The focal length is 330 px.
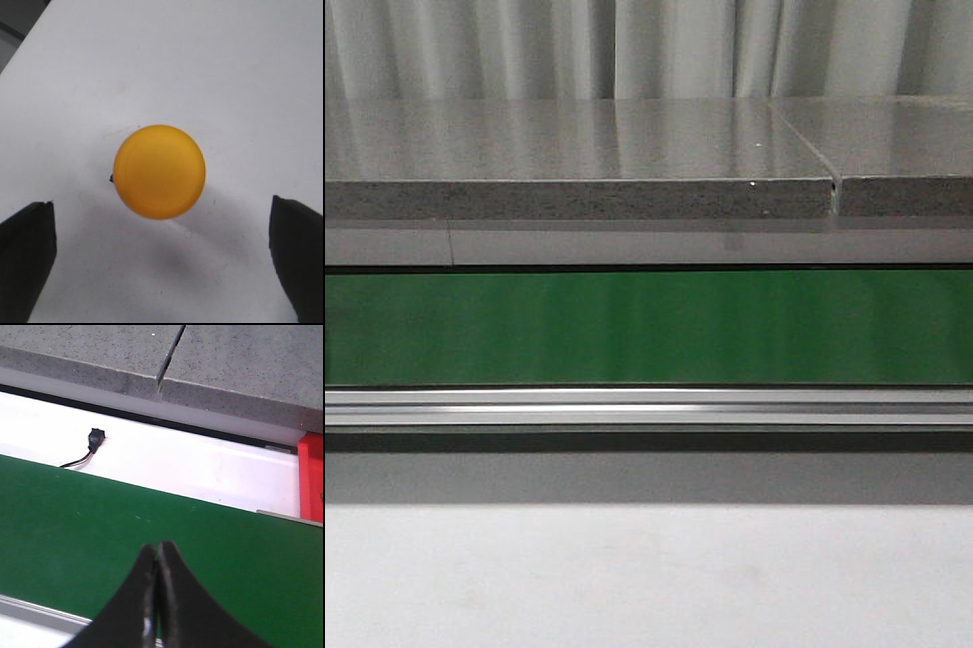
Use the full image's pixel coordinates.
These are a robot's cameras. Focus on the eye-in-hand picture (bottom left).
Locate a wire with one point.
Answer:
(95,439)

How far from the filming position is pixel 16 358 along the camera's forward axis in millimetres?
492

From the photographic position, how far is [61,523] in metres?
0.336

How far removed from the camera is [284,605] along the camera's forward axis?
0.302 m

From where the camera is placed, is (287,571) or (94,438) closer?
(287,571)

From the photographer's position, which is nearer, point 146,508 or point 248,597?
point 248,597

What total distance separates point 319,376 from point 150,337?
0.846 feet

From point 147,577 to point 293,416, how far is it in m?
0.422

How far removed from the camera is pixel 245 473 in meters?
0.483

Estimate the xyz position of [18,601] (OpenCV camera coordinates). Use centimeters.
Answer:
(-12.5, 10.0, 29.1)

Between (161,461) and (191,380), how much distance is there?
0.121 meters

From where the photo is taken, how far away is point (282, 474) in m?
0.487

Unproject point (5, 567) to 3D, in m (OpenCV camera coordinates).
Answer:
(-0.143, 0.074, 0.304)

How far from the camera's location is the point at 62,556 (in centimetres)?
31.5

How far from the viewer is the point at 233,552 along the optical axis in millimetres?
329

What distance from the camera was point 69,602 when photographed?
290 millimetres

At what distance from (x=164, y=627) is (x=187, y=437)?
0.453 metres

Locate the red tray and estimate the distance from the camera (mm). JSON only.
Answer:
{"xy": [318, 469], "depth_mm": 494}

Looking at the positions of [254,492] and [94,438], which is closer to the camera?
[254,492]
